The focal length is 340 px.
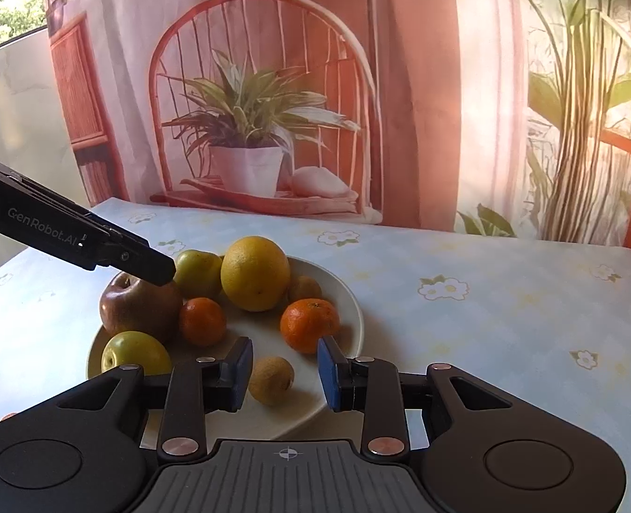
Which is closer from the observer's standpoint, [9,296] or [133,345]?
[133,345]

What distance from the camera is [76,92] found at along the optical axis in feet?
1.965

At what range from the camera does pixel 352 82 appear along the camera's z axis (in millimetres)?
432

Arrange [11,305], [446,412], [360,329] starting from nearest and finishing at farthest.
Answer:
[446,412], [360,329], [11,305]

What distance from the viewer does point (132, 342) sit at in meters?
0.193

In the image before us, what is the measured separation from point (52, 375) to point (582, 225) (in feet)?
2.172

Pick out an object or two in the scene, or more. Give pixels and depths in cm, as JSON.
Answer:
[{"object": "grapefruit", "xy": [256, 274], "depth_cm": 25.8}, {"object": "white plate", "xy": [354, 305], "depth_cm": 24.8}, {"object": "red apple", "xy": [136, 307], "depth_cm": 22.1}, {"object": "pale flowered cloth", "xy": [487, 309], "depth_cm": 26.7}, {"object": "small yellow-brown fruit", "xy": [271, 380], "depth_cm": 19.3}]

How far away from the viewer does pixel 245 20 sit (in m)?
0.422

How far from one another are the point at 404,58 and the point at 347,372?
1.405ft

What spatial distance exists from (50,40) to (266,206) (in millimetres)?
709

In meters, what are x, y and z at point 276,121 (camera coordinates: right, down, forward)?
(-0.056, -0.204, 0.499)

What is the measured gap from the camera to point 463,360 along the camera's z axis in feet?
0.735

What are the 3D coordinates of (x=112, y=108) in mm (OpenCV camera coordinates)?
(-415, -313, 592)

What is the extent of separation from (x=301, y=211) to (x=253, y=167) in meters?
0.105

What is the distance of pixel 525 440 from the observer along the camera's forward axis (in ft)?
0.176

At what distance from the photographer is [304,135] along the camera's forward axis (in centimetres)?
49.6

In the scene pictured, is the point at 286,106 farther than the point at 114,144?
No

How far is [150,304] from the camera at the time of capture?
0.226m
